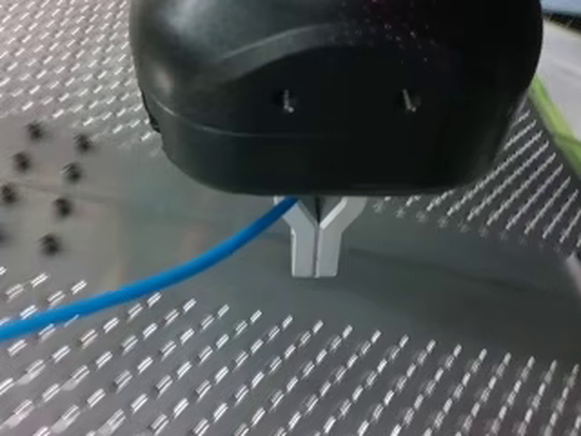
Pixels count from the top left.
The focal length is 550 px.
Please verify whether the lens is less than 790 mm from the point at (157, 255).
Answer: yes
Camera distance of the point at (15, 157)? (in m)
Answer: Maybe 0.338 m.
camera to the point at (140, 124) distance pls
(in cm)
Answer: It's about 40.4 cm away.
